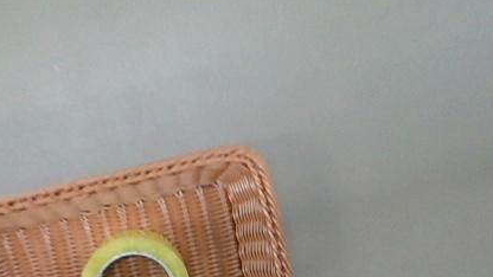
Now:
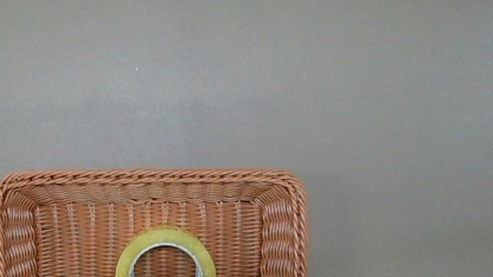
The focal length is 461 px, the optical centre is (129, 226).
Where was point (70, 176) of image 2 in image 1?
[6, 205]
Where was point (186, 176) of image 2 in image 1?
[131, 176]
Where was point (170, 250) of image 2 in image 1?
[136, 257]
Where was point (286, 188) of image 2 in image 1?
[244, 164]
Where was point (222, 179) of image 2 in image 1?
[171, 170]
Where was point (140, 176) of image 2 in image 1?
[81, 187]
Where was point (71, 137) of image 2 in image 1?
[5, 159]
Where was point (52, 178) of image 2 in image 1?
out of view
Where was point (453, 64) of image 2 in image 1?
out of view
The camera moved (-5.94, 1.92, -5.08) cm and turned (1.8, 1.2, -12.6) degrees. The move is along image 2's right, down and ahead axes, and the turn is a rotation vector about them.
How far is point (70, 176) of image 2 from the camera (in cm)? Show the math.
Match in image 1: (6, 205)
Lens distortion: small
Without the rotation = (6, 205) rotated by (-1.8, -1.2, 12.6) degrees = (2, 192)
Parallax in x = 2 - 70 = -68 px
Pixels from centre = 2 - 129 = -127 px
Depth = (focal length × move right - pixels from centre × move ahead) / parallax = (461 × (-5.94) - (-127) × (-5.08)) / (-68) = (-2738.34 - 645.16) / (-68) = -3383.5 / (-68) = 49.8 cm
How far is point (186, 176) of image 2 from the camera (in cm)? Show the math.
Match in image 1: (131, 176)
Lens distortion: small
Without the rotation = (131, 176) rotated by (-1.8, -1.2, 12.6) degrees = (131, 191)
Parallax in x = 131 - 186 = -55 px
Pixels from centre = 131 - 129 = 2 px
Depth = (focal length × move right - pixels from centre × move ahead) / parallax = (461 × (-5.94) - 2 × (-5.08)) / (-55) = (-2738.34 - (-10.16)) / (-55) = -2728.18 / (-55) = 49.6 cm
